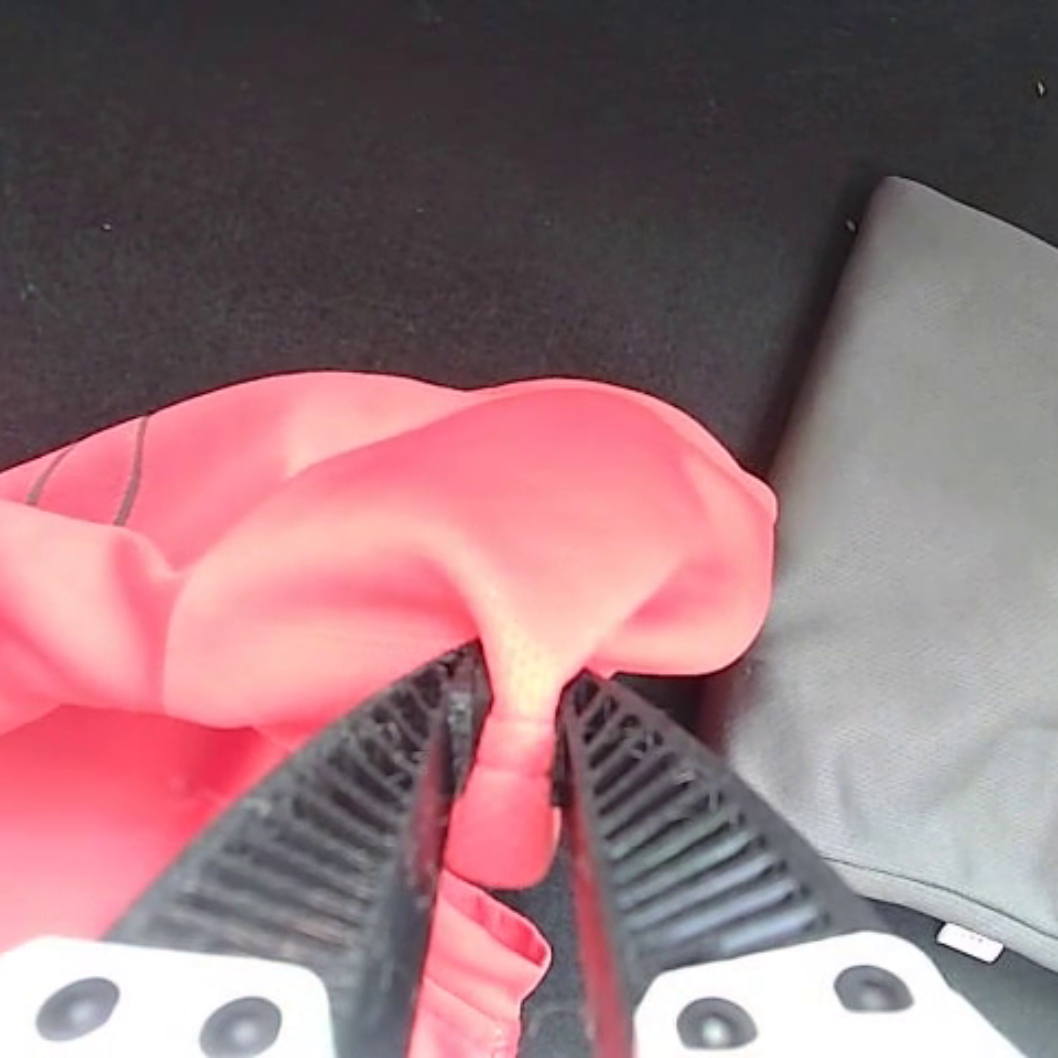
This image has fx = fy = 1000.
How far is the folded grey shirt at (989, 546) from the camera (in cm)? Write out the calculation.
Real size ≈ 16.3 cm
Edge pixels: (989, 219), (989, 935)
Apparent size = 935 - 219 = 716 px
Depth = focal length × real size / apparent size = 1000 × 16.3 / 716 = 22.8 cm
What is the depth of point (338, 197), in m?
0.234
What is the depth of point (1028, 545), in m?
0.225
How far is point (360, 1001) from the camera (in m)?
0.079
